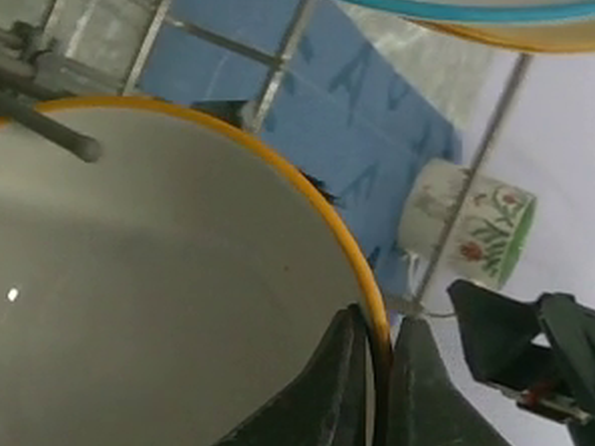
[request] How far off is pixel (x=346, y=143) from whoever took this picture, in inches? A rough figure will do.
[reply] Looks like 22 in.
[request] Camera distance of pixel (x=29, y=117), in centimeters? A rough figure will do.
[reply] 16 cm.
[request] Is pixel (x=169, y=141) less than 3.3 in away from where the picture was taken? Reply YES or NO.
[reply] NO.
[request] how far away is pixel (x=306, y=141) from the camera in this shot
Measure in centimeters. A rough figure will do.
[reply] About 50 cm.
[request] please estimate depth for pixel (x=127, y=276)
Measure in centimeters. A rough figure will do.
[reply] It's about 18 cm away.
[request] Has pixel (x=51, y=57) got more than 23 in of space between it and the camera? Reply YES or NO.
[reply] NO.
